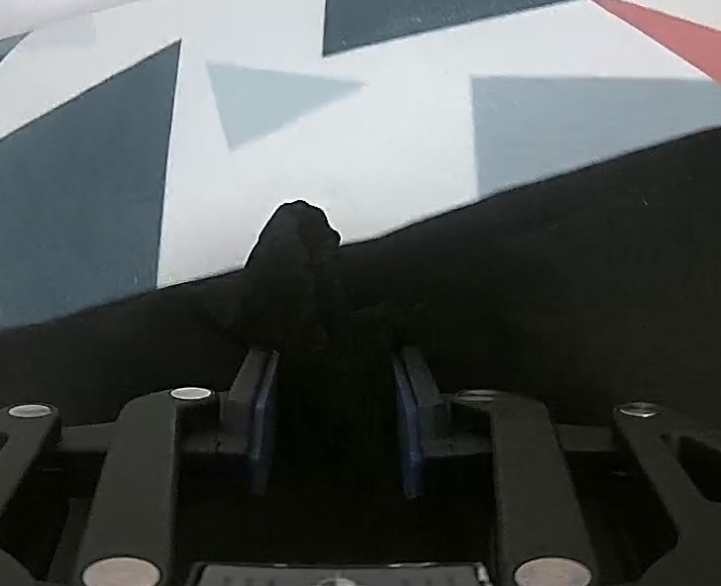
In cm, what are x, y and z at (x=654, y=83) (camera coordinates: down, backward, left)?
(-6.8, -22.7, -9.9)

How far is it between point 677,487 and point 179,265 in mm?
171

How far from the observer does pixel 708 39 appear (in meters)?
0.235

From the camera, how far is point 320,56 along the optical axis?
26.4 cm

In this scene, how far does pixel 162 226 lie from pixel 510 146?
112 millimetres

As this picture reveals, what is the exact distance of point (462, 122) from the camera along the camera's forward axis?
231mm

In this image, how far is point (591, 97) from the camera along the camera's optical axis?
0.228 m

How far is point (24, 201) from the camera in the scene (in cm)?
24.8

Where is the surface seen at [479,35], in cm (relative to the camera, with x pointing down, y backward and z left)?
(-9.3, -25.6, -4.4)

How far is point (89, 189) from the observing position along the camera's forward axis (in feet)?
0.804

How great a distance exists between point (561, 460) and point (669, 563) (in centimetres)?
2.2

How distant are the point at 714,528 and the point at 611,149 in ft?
0.553

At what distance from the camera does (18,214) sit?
244 millimetres

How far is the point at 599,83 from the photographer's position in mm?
231

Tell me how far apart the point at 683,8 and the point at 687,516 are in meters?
0.239

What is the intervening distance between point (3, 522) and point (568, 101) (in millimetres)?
211

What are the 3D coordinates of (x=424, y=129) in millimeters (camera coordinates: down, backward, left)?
(-52, -232, -21)

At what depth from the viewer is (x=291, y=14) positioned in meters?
0.285
